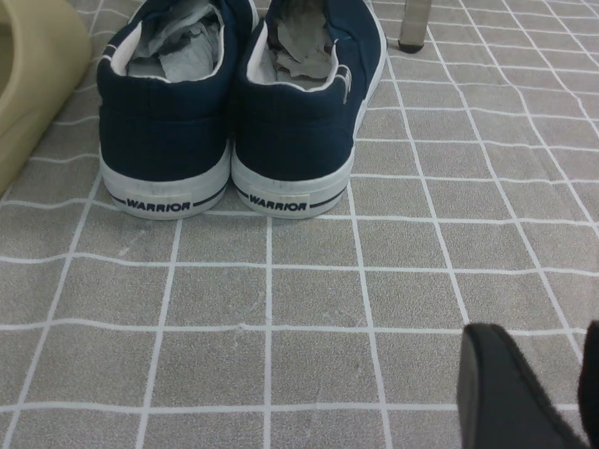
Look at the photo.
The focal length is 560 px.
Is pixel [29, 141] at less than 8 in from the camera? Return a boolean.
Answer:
false
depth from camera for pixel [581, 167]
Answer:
378 mm
